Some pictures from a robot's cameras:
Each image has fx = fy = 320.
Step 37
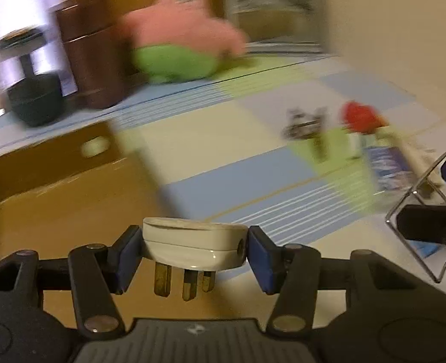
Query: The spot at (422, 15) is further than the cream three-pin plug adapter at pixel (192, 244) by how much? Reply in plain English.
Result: The spot at (422, 15) is farther by 275 mm.
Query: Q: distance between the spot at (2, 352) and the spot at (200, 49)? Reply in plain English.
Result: About 537 mm apart.
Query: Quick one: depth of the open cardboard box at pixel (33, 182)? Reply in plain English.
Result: That's 363 mm.
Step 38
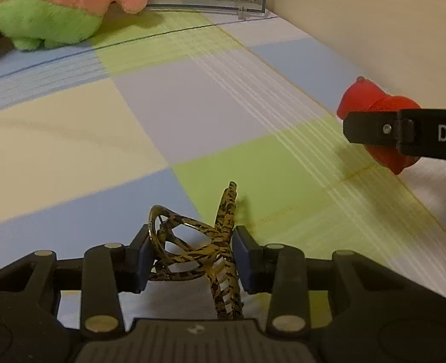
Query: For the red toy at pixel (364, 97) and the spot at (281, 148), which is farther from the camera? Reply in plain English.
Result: The spot at (281, 148) is farther.
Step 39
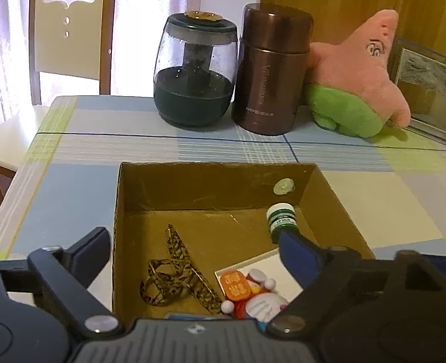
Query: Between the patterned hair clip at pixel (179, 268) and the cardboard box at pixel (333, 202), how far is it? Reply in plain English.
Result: About 167 mm apart.
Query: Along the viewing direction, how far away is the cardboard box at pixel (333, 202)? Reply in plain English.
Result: Estimated at 319 mm.
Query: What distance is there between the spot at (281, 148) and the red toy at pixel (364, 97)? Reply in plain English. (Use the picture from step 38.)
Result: 97 mm or so.
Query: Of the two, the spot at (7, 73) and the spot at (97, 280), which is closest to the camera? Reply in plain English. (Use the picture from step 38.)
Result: The spot at (97, 280) is nearer the lens.
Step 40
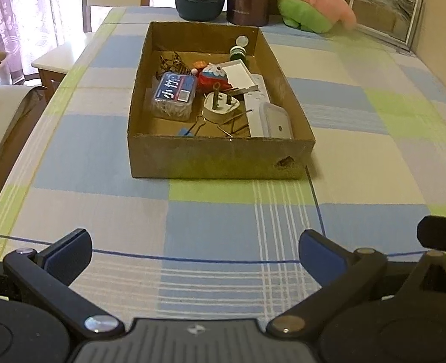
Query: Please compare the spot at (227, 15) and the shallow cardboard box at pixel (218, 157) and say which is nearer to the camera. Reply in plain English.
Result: I'd say the shallow cardboard box at pixel (218, 157).
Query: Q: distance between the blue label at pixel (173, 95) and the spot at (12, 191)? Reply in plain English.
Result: Looks like 254 mm.
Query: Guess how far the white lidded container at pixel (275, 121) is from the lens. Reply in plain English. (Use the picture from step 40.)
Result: Maybe 388 mm.
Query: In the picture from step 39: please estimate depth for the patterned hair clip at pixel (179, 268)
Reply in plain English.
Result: The patterned hair clip at pixel (179, 268) sits about 282 mm away.
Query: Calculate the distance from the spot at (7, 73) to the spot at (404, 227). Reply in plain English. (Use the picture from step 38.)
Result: Around 450 mm.
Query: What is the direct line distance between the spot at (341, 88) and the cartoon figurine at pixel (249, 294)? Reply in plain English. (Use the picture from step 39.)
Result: They're about 379 mm apart.
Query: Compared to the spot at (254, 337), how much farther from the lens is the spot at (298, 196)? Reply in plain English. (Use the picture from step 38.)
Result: Depth difference is 183 mm.
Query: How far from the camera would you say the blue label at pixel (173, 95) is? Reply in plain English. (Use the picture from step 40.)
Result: Estimated at 434 mm.
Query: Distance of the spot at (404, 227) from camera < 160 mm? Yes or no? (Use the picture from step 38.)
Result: No.
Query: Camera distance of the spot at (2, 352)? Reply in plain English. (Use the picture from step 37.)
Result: Maybe 44 mm.
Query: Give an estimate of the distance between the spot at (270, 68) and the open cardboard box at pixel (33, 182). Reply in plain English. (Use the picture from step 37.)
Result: It comes to 467 mm.
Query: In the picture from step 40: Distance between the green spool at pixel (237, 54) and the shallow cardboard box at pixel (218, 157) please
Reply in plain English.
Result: Somewhere around 285 mm.
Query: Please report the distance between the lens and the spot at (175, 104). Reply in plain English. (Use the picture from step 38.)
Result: Its depth is about 295 mm.
